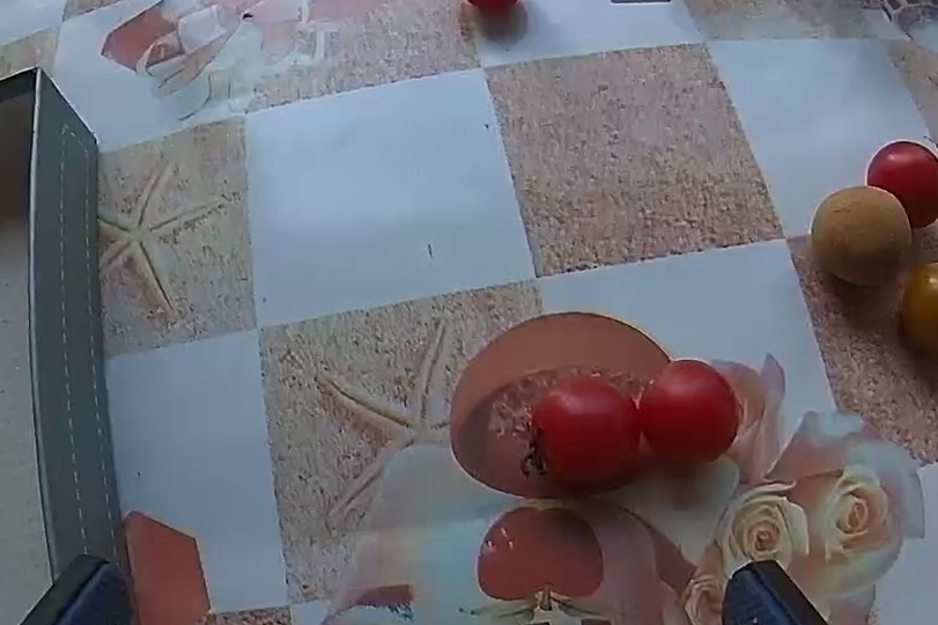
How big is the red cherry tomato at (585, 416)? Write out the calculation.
True size ≈ 2.2 cm
Edge pixels: (585, 376), (585, 489)
Apparent size = 489 - 376 = 113 px
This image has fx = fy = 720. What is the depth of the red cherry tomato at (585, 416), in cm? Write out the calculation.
Distance = focal length × true size / apparent size = 720 × 2.2 / 113 = 14.0 cm
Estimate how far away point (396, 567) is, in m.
0.148
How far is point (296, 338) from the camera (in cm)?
16.4
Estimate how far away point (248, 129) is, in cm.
18.3
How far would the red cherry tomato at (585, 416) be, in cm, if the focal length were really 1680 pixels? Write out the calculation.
Distance = focal length × true size / apparent size = 1680 × 2.2 / 113 = 32.7 cm
